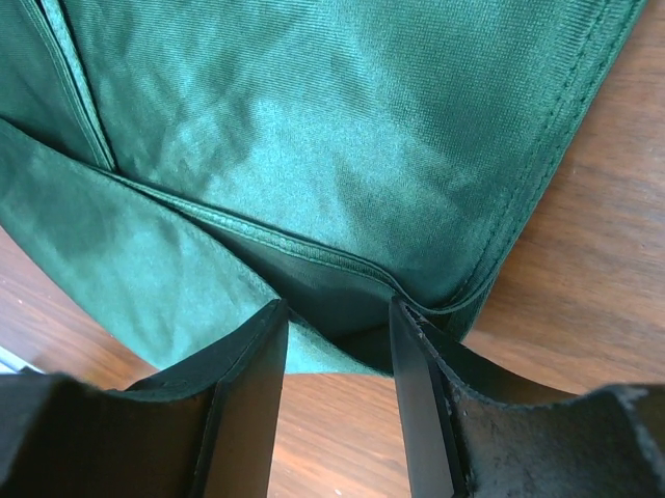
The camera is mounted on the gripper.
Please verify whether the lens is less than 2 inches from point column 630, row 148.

no

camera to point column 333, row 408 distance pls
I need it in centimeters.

approx. 22.6 centimeters

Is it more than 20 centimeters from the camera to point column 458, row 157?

no

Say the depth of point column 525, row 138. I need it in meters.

approx. 0.095 meters

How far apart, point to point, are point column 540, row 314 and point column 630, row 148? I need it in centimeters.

approx. 5.6 centimeters

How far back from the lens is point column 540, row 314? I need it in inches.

approx. 5.0 inches

